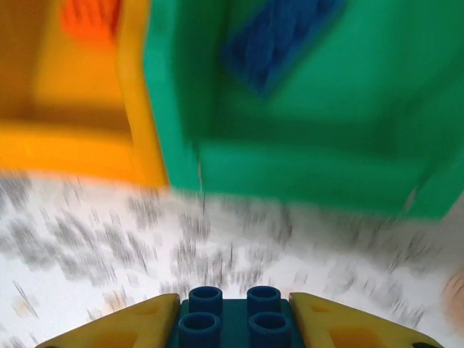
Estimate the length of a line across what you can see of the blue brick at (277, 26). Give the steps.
Physical size: about 3.0 cm
Edges: (260, 10), (302, 50)
Apparent size = sqrt((302 - 260)^2 + (50 - 10)^2) = 58 px
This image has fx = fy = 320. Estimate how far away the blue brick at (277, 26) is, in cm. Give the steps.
Depth = focal length * physical size / apparent size = 320 * 3.0 / 58 = 16.6 cm
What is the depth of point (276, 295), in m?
0.089
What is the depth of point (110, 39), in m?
0.185
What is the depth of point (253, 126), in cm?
17.7
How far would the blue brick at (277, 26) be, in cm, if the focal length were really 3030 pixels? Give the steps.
Depth = focal length * physical size / apparent size = 3030 * 3.0 / 58 = 156.7 cm
